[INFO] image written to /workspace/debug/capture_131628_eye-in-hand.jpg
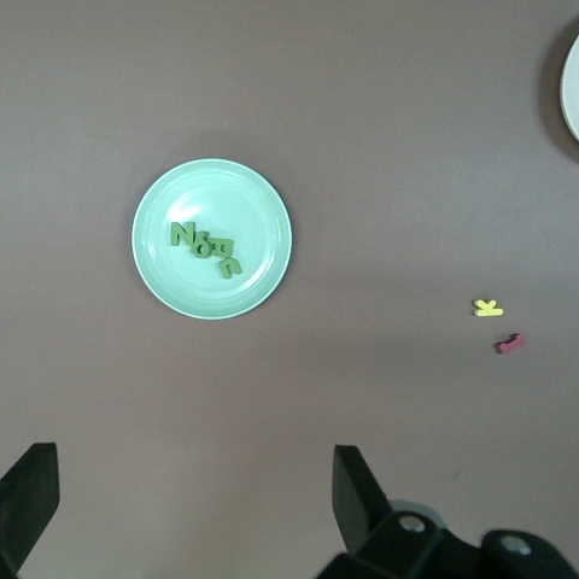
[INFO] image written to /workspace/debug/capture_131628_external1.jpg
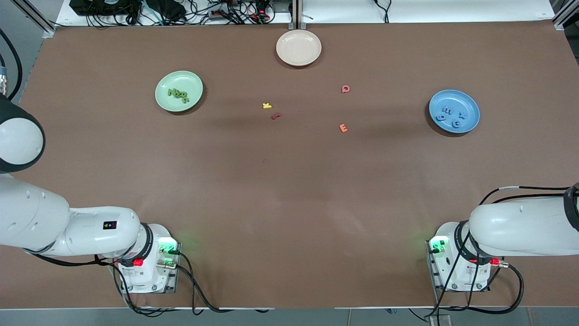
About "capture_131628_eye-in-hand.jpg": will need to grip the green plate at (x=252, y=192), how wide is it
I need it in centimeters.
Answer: 19.9 cm
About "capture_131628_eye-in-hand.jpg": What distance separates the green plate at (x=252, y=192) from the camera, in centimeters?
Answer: 58.7 cm
